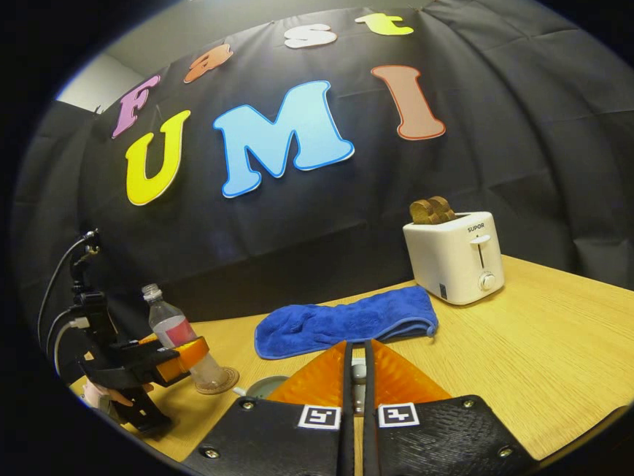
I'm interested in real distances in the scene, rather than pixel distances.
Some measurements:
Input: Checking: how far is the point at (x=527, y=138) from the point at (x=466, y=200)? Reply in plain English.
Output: distance from the point at (x=527, y=138) to the point at (x=466, y=200) is roughly 12.0 inches
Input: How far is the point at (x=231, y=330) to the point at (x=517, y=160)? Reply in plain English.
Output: A string stretched from the point at (x=231, y=330) to the point at (x=517, y=160) would measure 37.0 inches.
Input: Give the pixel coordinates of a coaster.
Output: (x=230, y=377)
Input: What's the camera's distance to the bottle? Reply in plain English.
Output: The bottle is at a depth of 9.5 inches.
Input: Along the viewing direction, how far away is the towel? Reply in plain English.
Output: The scene depth at the towel is 14.3 inches.
